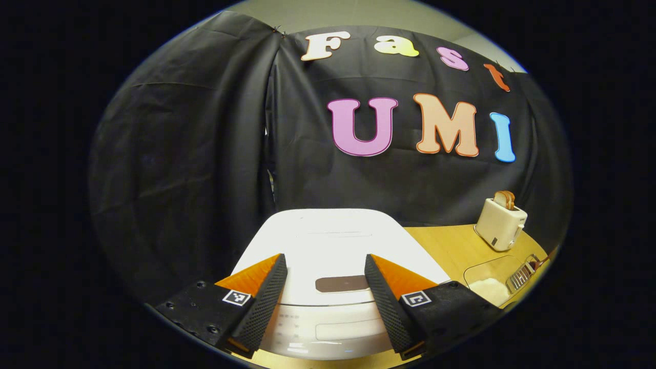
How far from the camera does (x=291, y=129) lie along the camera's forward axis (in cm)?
65.0

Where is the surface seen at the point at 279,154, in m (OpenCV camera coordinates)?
(-0.206, -0.162, 0.662)

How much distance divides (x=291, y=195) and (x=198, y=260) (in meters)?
0.506

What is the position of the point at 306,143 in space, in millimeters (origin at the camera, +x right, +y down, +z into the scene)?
(-91, -211, 660)

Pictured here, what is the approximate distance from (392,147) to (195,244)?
84.1 cm

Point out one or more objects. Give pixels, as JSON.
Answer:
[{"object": "dark oval button", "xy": [342, 283]}, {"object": "toaster", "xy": [499, 223]}, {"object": "chopstick holder", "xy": [521, 277]}, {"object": "rice container", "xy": [489, 287]}, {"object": "white rice cooker", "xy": [328, 241]}]

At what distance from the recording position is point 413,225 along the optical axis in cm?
66.5

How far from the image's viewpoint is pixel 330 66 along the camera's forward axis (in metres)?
0.565

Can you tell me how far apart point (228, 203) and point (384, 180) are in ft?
2.084

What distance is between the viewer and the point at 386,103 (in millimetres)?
550

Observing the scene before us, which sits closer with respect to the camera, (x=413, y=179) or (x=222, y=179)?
(x=222, y=179)

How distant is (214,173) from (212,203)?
11.9 cm

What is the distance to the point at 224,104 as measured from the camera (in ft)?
1.456

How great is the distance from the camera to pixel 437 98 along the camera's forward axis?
46.8 centimetres

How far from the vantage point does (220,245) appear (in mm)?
502

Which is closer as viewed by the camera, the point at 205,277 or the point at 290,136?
the point at 205,277

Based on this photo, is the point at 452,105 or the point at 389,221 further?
the point at 452,105

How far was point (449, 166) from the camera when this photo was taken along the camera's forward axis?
0.547 metres
